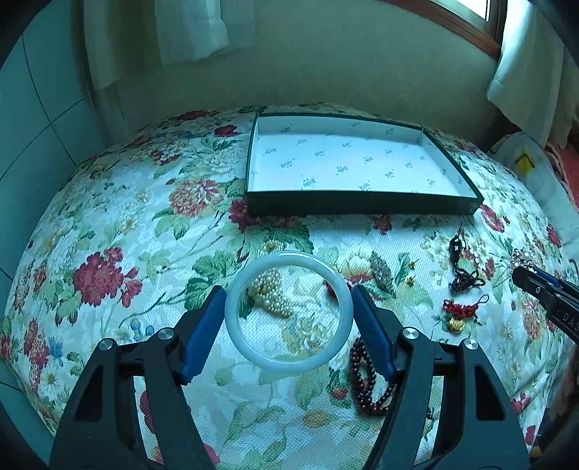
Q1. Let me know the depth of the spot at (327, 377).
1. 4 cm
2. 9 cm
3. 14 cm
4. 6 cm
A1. 3

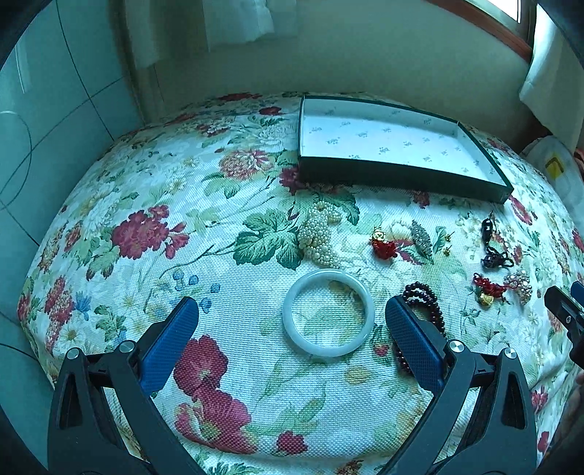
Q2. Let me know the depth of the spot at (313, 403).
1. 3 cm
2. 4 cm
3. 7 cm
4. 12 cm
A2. 4

